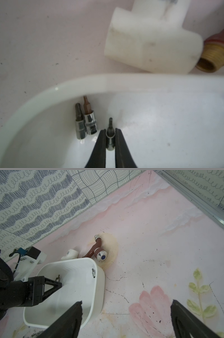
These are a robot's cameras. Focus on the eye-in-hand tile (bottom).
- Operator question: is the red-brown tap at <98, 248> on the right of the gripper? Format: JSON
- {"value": false}
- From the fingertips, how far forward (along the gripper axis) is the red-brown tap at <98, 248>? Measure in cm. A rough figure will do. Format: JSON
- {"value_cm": 22}
